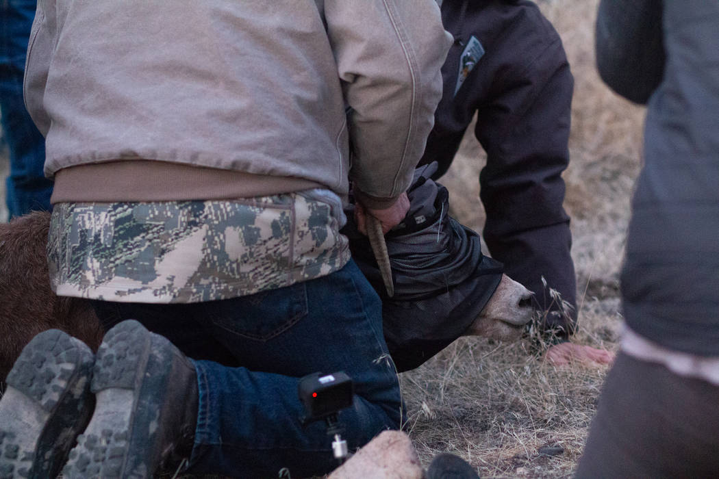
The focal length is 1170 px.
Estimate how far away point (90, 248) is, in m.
2.044
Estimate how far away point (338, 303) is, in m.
2.135
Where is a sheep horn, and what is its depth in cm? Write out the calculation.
Position in the image: (380, 252)
Edge pixels: (370, 215), (392, 295)
Apparent span = √((392 − 370)² + (295 − 215)²) = 83 px
Real span ≈ 17.0 cm
Depth = focal length × real span / apparent span = 1170 × 17.0 / 83 = 239.6 cm
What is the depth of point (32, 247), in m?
2.240
